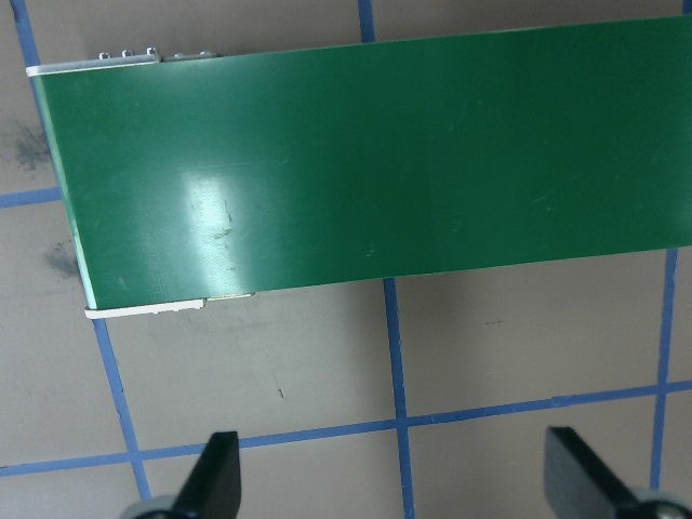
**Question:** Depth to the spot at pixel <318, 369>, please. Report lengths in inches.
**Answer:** Its depth is about 17.1 inches.

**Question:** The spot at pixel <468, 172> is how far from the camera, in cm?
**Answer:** About 32.9 centimeters.

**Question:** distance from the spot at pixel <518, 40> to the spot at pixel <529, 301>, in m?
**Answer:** Close to 0.213 meters.

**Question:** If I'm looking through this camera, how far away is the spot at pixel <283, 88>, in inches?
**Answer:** Somewhere near 12.2 inches.

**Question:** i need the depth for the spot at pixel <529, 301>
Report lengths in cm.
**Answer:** Roughly 42.7 centimeters from the viewpoint.

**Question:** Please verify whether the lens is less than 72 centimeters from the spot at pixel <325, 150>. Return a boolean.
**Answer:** true

